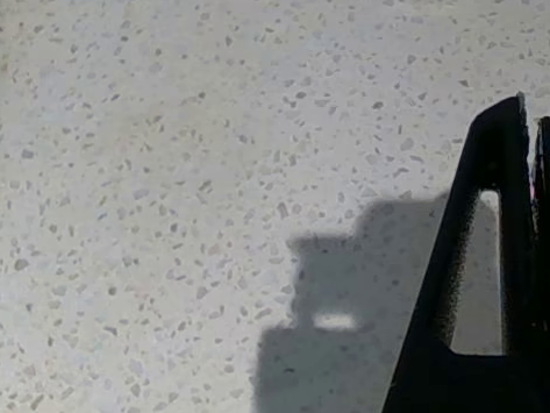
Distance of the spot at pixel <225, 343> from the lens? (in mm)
272 millimeters, roughly.
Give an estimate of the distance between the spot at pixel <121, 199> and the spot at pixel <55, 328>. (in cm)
About 5.0 centimeters, straight-line.
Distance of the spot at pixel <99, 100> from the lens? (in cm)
Depth: 31.7 centimeters.
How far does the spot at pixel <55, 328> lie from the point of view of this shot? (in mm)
Somewhere near 287 millimeters.
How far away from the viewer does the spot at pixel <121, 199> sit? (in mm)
Its depth is about 300 millimeters.
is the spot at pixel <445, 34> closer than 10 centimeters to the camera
no
